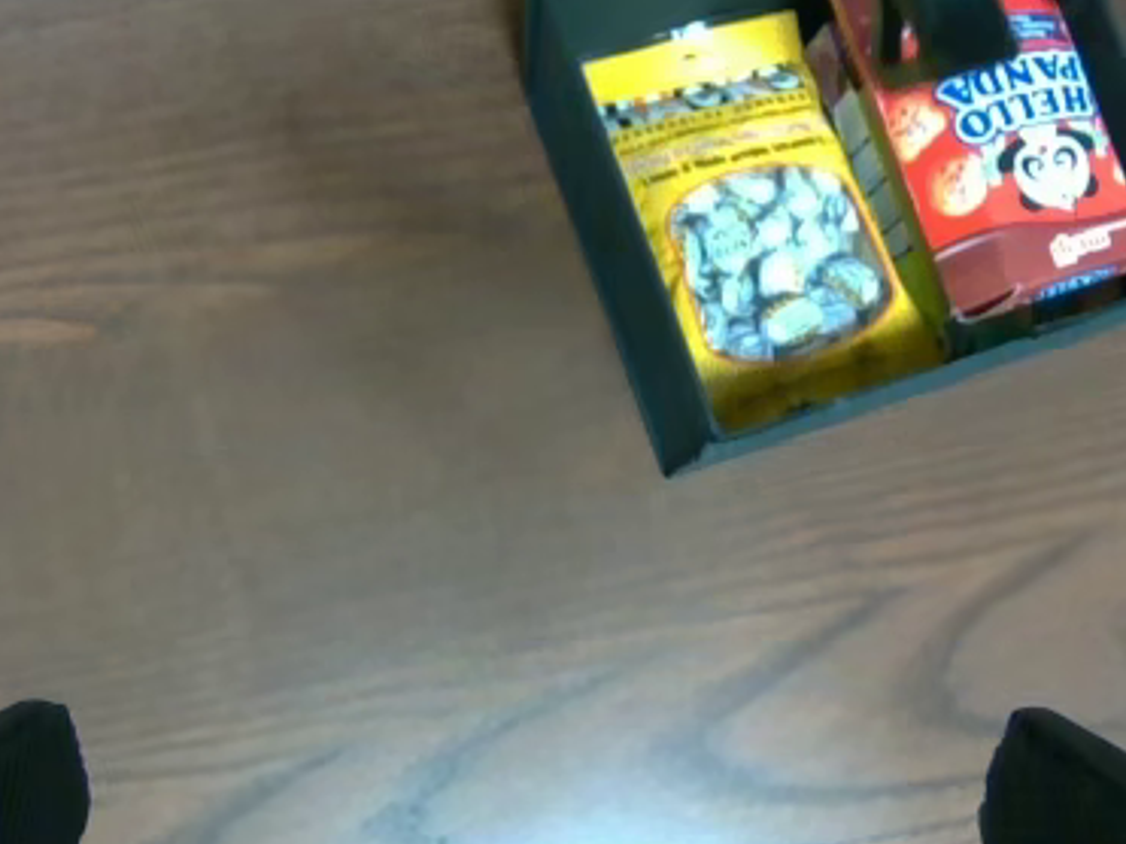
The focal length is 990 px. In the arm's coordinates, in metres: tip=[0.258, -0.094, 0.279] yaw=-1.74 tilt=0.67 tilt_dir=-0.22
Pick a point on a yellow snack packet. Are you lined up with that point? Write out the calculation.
Yellow snack packet: at (805, 329)
Where the gripper would land if it went straight down: (491, 659)
Offset right in the picture: about 0.117 m
Offset up in the picture: about 0.123 m
Picture right, in the arm's axes = (cos(yaw), sin(yaw)) = (cos(-1.74), sin(-1.74)) = (-0.168, -0.986)
Picture up, in the arm's axes = (-sin(yaw), cos(yaw)) = (0.986, -0.168)
Move = offset right * picture right + offset up * picture up = 0.117 * (-0.168, -0.986) + 0.123 * (0.986, -0.168) = (0.102, -0.136) m
New position = tip + move = (0.258, -0.094) + (0.102, -0.136) = (0.360, -0.230) m
Length of the move = sqrt(0.102^2 + (-0.136)^2) = 0.170 m
Lined up (within 0.02 m)? 0.170 >= 0.02, so no
